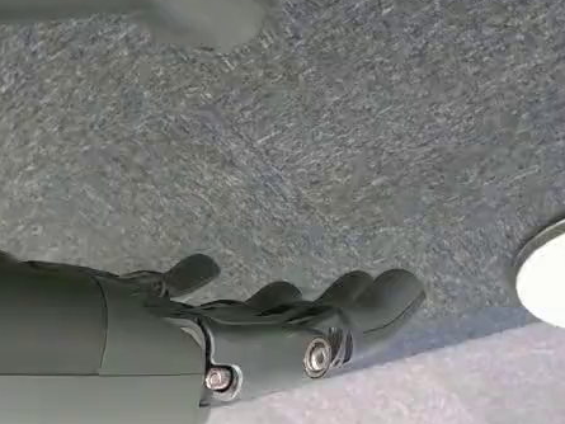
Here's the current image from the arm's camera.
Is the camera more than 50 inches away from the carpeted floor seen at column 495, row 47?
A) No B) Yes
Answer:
A
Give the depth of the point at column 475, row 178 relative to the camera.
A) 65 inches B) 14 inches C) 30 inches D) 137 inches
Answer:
C
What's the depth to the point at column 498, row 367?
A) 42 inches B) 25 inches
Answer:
A
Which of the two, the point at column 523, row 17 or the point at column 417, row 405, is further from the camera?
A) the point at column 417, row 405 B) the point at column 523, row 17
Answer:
A
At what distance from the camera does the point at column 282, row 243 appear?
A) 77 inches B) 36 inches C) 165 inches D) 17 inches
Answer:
B
